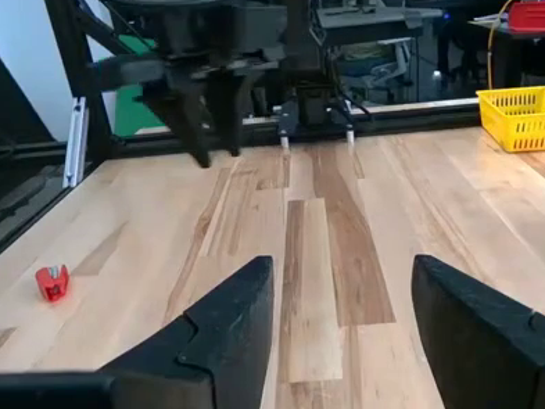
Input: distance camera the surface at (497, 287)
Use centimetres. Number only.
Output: 35
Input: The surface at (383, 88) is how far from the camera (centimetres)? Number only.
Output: 285
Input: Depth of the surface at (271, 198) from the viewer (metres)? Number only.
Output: 0.55
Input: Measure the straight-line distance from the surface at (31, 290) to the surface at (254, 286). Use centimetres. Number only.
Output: 42
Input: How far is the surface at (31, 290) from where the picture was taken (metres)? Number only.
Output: 0.44
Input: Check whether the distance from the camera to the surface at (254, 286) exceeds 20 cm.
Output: no
